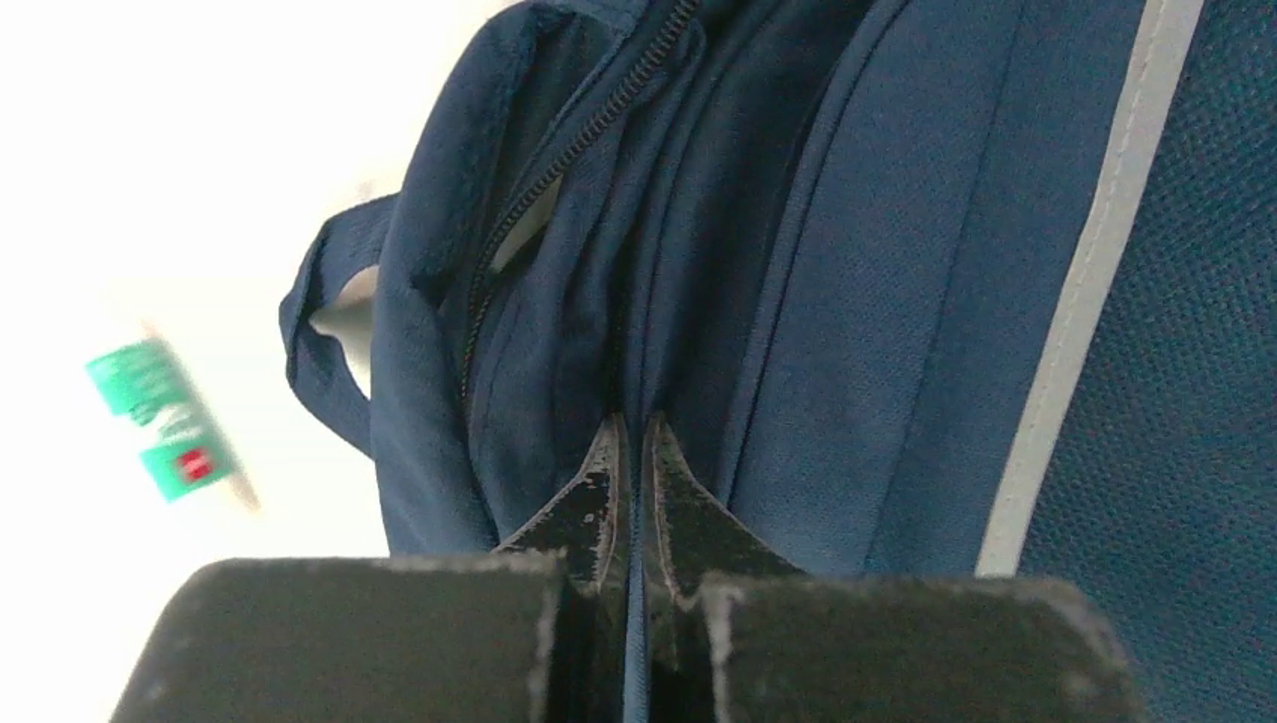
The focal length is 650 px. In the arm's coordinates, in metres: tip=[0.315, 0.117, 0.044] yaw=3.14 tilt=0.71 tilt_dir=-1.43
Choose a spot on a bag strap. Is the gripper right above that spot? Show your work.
Bag strap: pixel (344, 252)
Where the gripper would land: (655, 393)
Offset right in the image ~ -0.087 m
Offset up in the image ~ 0.041 m
Image right, in the arm's axes = (cos(yaw), sin(yaw)) = (cos(3.14), sin(3.14)) = (-1.000, 0.002)
Image up, in the arm's axes = (-sin(yaw), cos(yaw)) = (-0.002, -1.000)
Move = offset right * image right + offset up * image up = -0.087 * (-1.000, 0.002) + 0.041 * (-0.002, -1.000) = (0.087, -0.041) m
New position = tip + move = (0.315, 0.117) + (0.087, -0.041) = (0.402, 0.076) m
Length of the move = sqrt(0.087**2 + (-0.041)**2) = 0.096 m
Lined up (within 0.02 m)? 0.096 >= 0.02, so no
